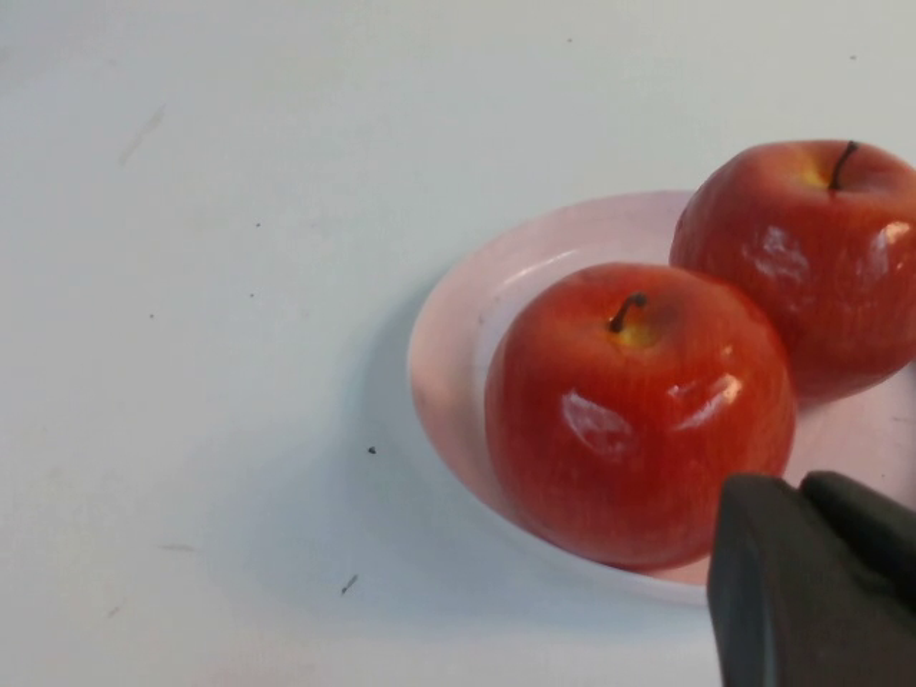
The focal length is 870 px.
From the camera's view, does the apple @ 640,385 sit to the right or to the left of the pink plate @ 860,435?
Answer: left
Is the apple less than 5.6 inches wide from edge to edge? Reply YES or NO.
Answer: YES
